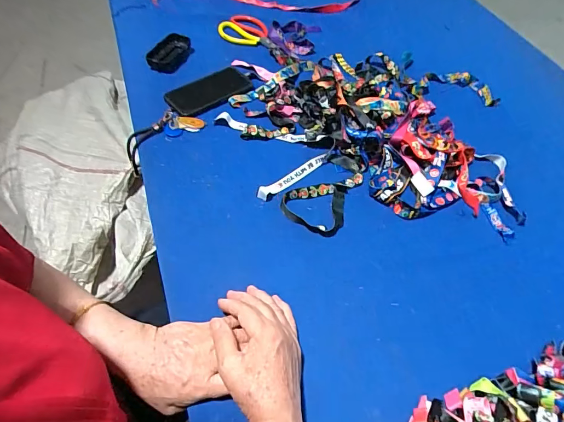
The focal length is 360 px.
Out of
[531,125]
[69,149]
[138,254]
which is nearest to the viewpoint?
[531,125]

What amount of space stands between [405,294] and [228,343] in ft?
0.834

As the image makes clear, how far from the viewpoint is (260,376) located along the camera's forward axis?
0.362 meters

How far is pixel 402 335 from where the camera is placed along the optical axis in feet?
1.525

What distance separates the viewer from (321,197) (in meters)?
0.581

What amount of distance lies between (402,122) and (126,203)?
2.418 feet

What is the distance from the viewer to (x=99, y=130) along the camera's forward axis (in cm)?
116.2

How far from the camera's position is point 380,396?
418 millimetres

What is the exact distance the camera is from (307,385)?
420 mm

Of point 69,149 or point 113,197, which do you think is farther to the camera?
point 69,149

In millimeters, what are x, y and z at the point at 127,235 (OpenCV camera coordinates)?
(-393, 63, 922)

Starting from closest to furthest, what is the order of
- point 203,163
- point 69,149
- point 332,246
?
point 332,246 → point 203,163 → point 69,149

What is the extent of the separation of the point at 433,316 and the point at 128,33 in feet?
2.811

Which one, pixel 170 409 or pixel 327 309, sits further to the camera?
pixel 327 309

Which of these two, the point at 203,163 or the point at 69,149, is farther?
the point at 69,149

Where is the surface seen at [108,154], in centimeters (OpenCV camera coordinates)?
(-53.1, -17.3, 110.6)

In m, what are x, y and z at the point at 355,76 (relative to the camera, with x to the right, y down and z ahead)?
(0.161, -0.296, 0.795)

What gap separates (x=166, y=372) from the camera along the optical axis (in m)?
0.394

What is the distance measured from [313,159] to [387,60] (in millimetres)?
356

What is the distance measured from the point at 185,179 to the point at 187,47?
34.3 cm

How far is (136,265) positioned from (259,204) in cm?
45.9

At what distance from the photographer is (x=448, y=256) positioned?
54.5 cm

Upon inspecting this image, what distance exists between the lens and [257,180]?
1.933 feet
